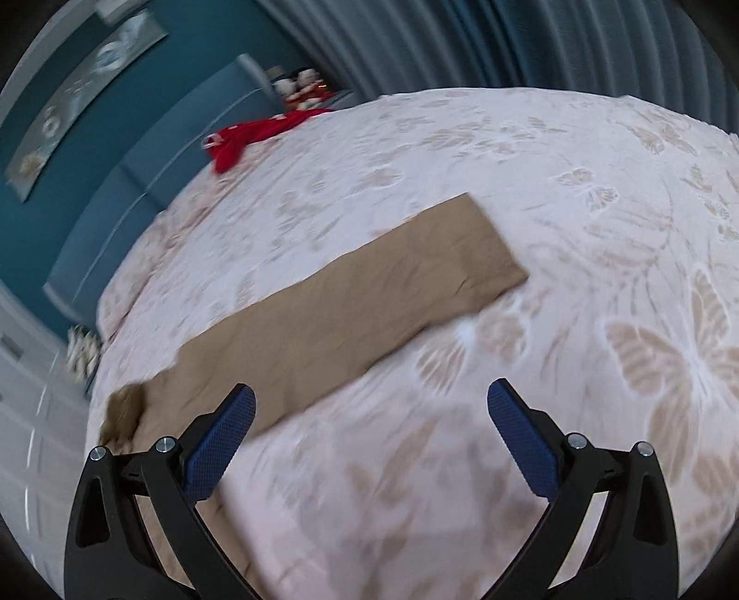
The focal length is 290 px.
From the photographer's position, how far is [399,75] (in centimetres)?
108.1

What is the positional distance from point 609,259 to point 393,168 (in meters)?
0.33

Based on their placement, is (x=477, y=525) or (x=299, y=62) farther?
(x=299, y=62)

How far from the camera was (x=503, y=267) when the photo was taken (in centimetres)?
19.2

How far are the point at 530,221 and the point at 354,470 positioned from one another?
23.9cm

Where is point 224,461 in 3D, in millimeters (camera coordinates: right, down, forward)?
(-49, 55, 75)

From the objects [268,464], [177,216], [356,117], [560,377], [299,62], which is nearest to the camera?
[560,377]

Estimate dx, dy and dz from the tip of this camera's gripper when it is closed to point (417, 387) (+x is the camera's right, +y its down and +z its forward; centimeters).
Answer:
(3.1, 2.2, 5.4)

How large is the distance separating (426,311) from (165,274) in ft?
3.38

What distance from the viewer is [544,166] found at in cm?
23.8

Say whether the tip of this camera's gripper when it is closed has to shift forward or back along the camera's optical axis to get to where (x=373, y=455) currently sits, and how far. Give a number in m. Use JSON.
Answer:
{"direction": "forward", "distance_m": 0.038}

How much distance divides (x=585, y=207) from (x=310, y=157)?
66.6 centimetres

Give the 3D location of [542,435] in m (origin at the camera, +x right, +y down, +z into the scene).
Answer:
(0.052, 0.041, 0.066)

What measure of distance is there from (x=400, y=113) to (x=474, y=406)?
25.40 inches

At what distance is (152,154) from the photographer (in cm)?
109.3

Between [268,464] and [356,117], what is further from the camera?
[356,117]

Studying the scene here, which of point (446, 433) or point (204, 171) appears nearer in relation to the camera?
point (446, 433)

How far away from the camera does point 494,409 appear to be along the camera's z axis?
0.331 ft

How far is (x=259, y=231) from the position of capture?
0.52 meters

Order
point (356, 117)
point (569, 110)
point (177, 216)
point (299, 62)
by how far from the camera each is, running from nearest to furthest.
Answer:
1. point (569, 110)
2. point (356, 117)
3. point (177, 216)
4. point (299, 62)

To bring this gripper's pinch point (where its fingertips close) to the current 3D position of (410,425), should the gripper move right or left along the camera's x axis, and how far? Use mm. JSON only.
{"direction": "right", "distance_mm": 25}

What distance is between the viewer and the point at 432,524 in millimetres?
120

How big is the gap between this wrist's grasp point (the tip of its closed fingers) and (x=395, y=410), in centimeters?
6.6

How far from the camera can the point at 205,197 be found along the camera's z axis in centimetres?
106.2

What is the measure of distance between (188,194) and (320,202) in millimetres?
1041

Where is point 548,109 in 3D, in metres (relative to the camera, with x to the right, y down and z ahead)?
(0.276, -0.294, 0.300)

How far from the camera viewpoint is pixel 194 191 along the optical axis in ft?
3.49
